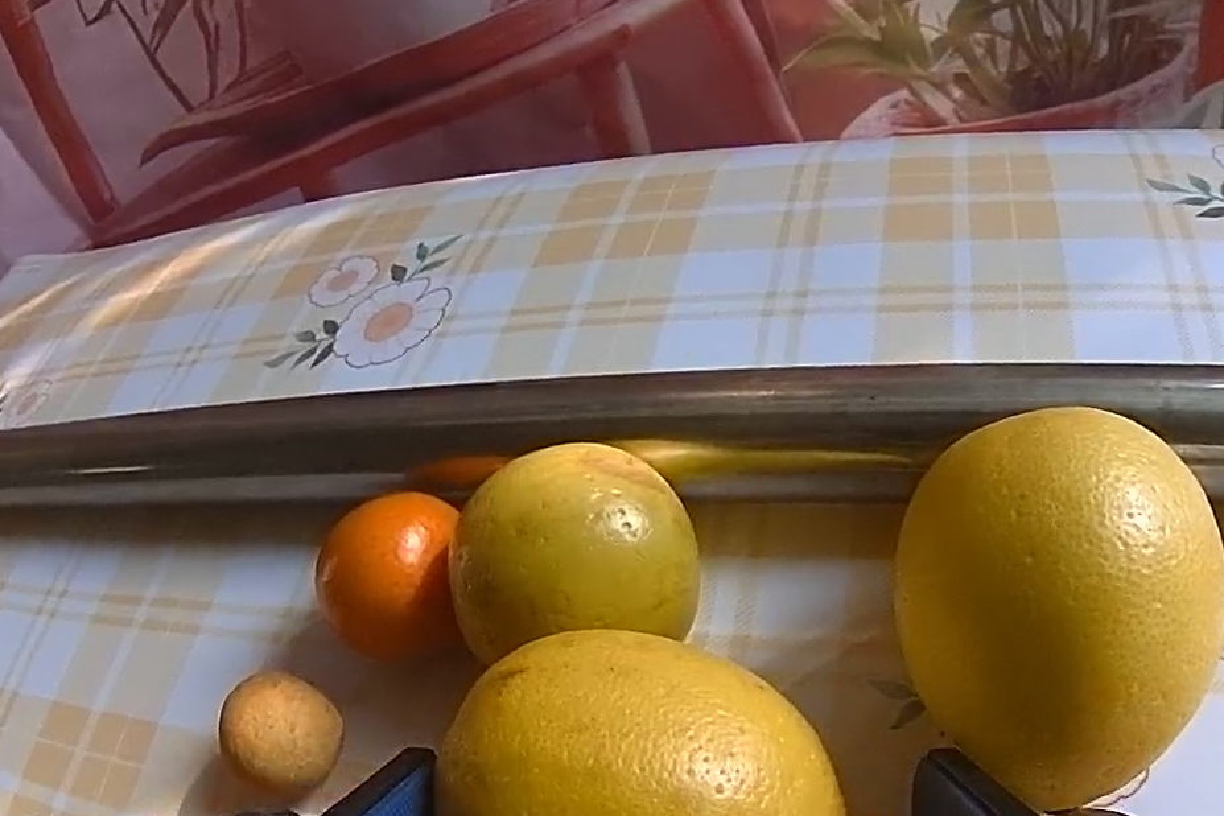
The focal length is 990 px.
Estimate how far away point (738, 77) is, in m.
0.580
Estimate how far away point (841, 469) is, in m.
0.189
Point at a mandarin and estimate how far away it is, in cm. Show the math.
Pixel: (386, 575)
Opposite edges: (387, 495), (387, 662)
Apparent span = 662 − 495 = 167 px
Physical span ≈ 3.4 cm
Depth = focal length × physical span / apparent span = 990 × 3.4 / 167 = 20.2 cm
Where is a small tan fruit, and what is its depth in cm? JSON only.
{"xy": [279, 730], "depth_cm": 18.3}
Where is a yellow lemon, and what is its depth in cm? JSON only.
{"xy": [642, 802], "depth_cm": 12.6}
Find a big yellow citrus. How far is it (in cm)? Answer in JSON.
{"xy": [1060, 601], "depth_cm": 13.1}
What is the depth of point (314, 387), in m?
0.280
